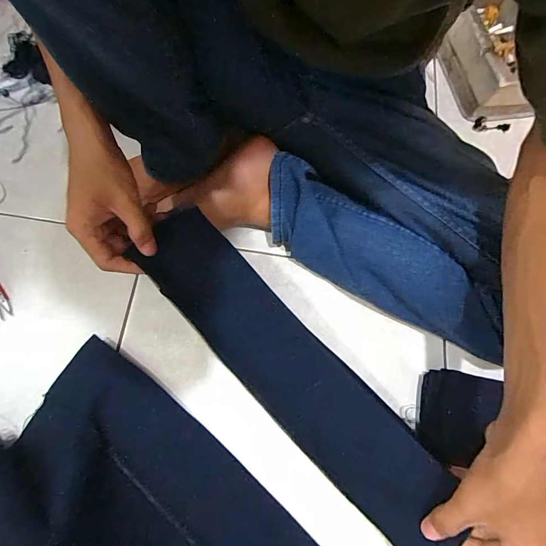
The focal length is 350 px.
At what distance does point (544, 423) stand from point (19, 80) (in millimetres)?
742

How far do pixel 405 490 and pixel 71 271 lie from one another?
435 mm

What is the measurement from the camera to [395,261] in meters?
0.40

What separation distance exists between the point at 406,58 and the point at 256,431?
0.41 m

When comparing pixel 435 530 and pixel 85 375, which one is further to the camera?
pixel 85 375

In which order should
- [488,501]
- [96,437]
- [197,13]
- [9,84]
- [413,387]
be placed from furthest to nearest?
[9,84], [413,387], [96,437], [197,13], [488,501]

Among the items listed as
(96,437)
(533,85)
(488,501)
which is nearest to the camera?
(533,85)

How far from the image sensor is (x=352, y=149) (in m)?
0.38

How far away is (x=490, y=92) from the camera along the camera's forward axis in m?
0.52

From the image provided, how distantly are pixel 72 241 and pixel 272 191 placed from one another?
0.26m

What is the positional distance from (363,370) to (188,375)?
211mm

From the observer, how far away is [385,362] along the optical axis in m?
0.44

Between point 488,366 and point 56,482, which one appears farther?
point 488,366

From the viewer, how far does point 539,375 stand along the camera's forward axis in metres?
0.29

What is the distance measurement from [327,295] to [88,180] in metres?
0.30

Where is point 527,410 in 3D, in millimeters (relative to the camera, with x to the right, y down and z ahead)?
(193, 104, 286)

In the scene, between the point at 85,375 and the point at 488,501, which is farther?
the point at 85,375

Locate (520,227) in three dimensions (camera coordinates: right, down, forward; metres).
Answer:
(0.206, -0.039, 0.311)

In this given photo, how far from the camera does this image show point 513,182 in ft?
1.06

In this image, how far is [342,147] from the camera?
15.21 inches

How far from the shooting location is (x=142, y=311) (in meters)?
0.42

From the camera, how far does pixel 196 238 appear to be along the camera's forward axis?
0.36 meters

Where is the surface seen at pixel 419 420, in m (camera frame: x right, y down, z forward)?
(0.165, 0.168, 0.418)
